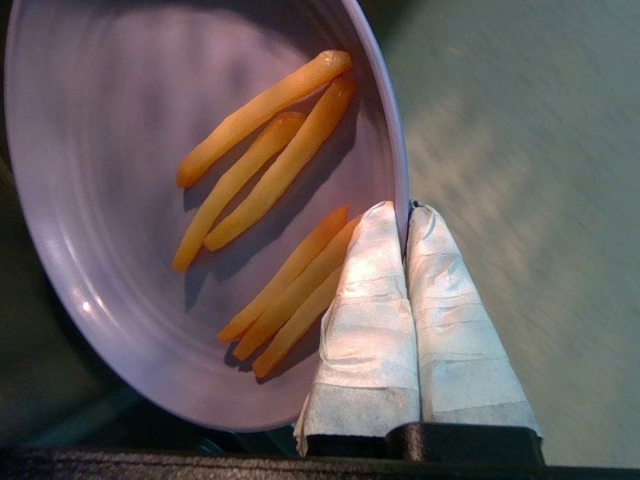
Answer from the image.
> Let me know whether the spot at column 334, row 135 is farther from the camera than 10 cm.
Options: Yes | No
Yes
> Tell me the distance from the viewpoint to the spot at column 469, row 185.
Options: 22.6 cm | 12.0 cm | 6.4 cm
22.6 cm
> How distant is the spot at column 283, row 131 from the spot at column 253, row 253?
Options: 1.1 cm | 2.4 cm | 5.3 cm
5.3 cm
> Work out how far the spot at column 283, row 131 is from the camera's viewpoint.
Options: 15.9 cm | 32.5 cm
15.9 cm
